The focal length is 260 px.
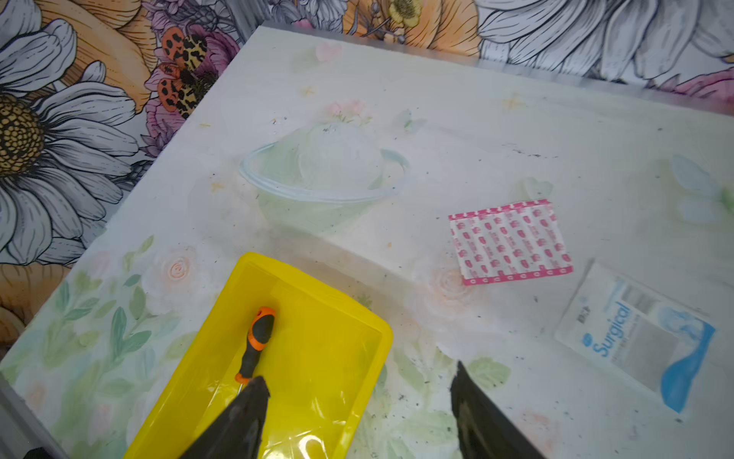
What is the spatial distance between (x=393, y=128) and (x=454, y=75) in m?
0.131

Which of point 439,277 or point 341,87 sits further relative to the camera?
point 341,87

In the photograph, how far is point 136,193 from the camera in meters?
0.437

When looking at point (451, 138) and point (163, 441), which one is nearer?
point (163, 441)

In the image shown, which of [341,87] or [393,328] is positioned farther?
[341,87]

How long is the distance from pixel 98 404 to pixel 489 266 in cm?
51.1

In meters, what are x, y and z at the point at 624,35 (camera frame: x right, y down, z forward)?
(0.336, -0.246, 0.328)

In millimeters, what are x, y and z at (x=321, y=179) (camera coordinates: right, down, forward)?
(-57, -86, 382)

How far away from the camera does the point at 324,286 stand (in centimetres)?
25.2

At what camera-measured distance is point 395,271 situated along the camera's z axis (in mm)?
317

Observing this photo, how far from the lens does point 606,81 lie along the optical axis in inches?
14.66

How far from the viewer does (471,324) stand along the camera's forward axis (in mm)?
283

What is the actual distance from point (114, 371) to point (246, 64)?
1.719 feet

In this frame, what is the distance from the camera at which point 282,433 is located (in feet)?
0.909

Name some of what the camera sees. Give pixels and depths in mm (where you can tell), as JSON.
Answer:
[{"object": "handle", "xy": [256, 344], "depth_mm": 290}, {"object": "clear bowl", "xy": [321, 179]}, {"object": "pink-patterned packet", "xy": [510, 242], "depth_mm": 305}, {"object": "white-and-blue packet", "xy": [635, 338], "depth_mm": 250}]

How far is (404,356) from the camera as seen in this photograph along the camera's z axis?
0.931 ft

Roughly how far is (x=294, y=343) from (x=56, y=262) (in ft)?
1.513

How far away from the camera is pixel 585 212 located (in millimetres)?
302
